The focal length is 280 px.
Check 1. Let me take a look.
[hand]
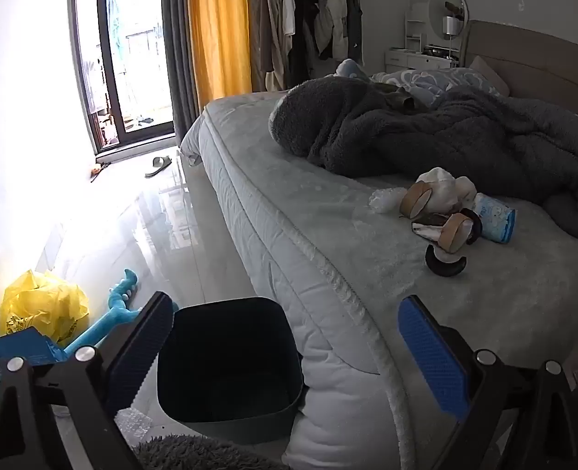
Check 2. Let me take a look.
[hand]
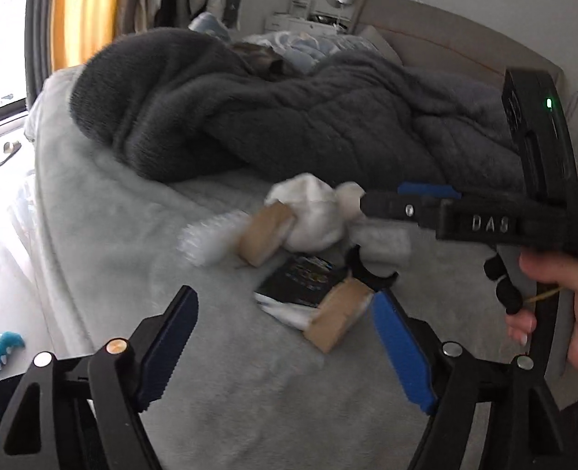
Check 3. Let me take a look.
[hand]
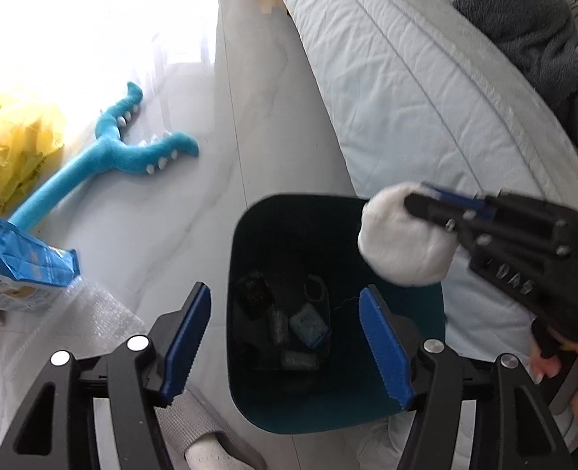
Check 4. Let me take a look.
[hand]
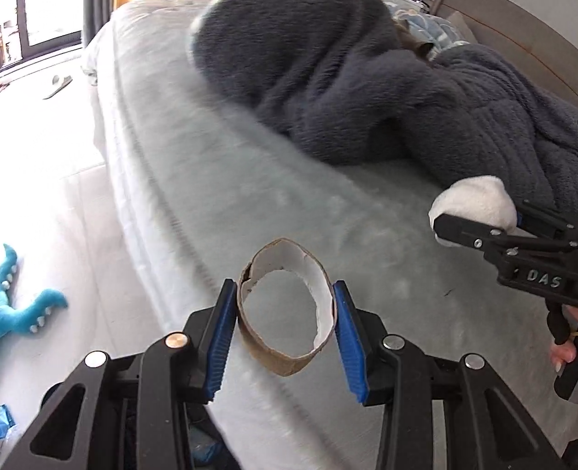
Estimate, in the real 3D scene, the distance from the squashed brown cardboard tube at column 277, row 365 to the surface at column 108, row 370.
2.5 inches.
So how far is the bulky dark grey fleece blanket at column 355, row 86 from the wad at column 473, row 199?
4.8 inches.
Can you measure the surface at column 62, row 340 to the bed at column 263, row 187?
23.3 inches.
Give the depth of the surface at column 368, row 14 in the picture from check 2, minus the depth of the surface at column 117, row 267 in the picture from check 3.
42.7 inches.
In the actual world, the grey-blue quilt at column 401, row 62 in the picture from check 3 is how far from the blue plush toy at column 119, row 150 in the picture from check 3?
20.6 inches.
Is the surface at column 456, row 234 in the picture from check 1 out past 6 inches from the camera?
Yep.
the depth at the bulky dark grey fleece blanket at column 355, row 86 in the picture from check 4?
7.7 inches.
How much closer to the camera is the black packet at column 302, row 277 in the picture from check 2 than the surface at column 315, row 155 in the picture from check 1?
12.2 inches.
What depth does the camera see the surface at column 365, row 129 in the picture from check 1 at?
17.6 inches.
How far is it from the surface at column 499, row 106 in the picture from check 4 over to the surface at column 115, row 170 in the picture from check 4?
21.9 inches.
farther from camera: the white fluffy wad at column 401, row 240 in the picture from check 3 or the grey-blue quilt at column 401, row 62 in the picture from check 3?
The grey-blue quilt.
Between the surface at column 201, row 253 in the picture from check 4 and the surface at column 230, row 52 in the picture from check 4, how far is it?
7.2 inches.
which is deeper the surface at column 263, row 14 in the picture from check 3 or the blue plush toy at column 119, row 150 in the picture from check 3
The surface at column 263, row 14 in the picture from check 3.
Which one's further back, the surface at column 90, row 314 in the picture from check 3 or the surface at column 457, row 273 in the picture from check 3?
The surface at column 90, row 314 in the picture from check 3.
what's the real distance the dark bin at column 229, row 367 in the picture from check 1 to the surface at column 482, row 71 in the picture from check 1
80.9 inches.
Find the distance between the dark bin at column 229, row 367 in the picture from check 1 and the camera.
23.4 inches.
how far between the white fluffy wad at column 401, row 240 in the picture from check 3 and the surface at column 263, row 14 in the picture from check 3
41.7 inches.
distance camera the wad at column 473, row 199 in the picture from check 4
6.4 inches.
